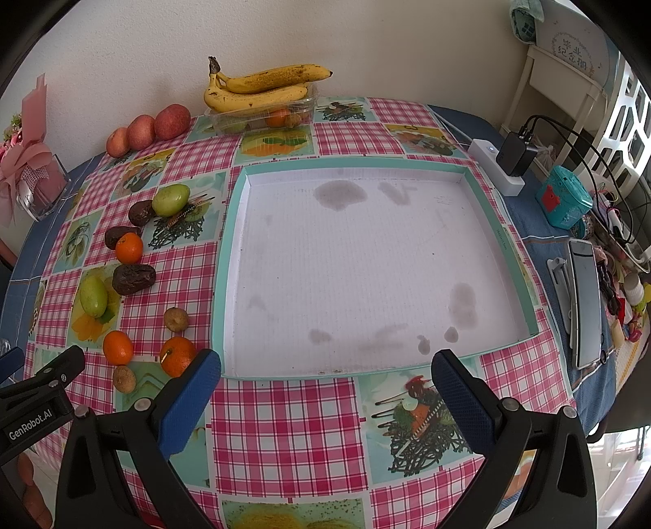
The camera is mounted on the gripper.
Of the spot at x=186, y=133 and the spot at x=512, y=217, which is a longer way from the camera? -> The spot at x=186, y=133.
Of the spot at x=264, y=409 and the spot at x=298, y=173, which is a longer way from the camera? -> The spot at x=298, y=173.
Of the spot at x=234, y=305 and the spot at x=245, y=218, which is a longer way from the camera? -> The spot at x=245, y=218.
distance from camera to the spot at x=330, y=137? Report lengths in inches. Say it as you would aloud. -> Twelve inches.
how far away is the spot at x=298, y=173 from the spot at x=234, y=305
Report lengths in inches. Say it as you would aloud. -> Six inches.
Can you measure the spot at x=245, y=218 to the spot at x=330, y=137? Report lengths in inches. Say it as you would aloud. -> Seven inches.
